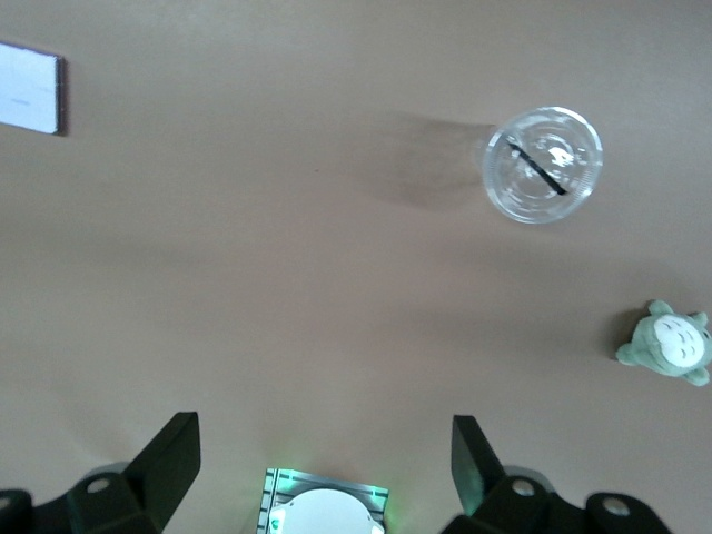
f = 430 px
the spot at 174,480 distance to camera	129 mm.
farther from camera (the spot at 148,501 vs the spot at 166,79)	The spot at 166,79.
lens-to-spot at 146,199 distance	535 mm.
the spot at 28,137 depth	514 mm.
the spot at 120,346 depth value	609 mm.
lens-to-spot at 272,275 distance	564 mm.
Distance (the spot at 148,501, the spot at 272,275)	456 mm.
